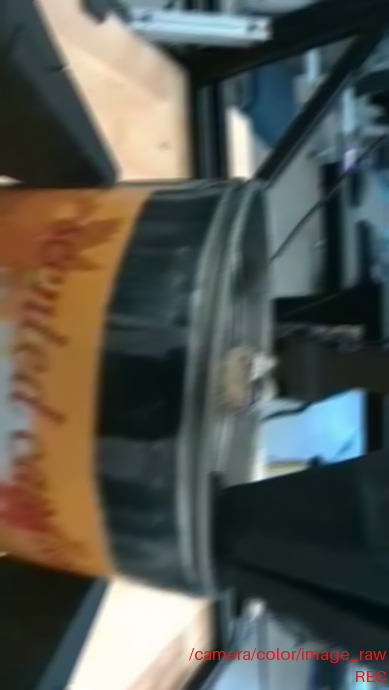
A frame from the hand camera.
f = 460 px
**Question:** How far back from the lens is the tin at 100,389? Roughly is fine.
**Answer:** Around 0.06m.

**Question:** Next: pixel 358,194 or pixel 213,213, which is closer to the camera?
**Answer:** Pixel 213,213.

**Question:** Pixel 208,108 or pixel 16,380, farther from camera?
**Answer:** Pixel 208,108.

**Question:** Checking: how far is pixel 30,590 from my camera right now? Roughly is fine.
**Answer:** Around 0.09m.

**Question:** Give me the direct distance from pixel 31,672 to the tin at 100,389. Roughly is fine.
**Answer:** Around 0.04m.

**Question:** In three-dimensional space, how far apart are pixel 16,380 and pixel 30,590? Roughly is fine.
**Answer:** Around 0.05m.

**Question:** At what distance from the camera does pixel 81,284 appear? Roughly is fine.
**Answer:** Around 0.07m.

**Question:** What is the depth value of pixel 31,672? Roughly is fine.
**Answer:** Around 0.07m.

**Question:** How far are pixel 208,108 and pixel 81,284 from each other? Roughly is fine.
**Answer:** Around 0.56m.

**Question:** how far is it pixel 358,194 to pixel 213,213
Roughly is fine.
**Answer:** Around 1.07m.

